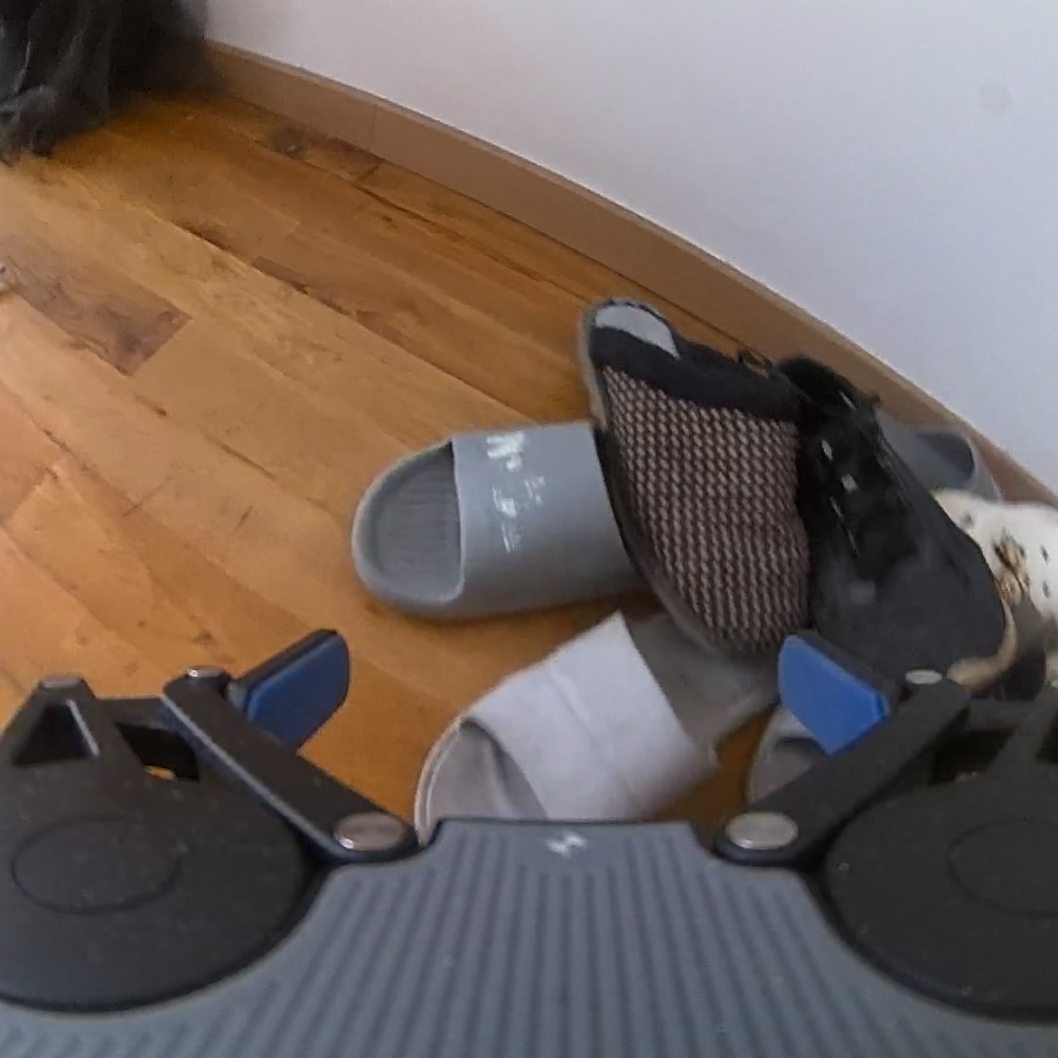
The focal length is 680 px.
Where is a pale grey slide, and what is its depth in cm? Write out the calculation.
Location: (492, 521)
Edge pixels: (352, 541), (609, 506)
Size in the image = √((609 - 352)² + (541 - 506)²) = 259 px
True size ≈ 14.1 cm
Distance from the camera = focal length × true size / size in the image = 680 × 14.1 / 259 = 37.0 cm
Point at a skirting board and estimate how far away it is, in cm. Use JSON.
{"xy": [678, 273], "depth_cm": 55.3}
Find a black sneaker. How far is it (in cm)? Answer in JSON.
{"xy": [904, 591], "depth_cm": 30.7}
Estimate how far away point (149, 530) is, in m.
0.338
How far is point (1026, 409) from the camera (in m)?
0.498
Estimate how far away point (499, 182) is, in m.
0.551
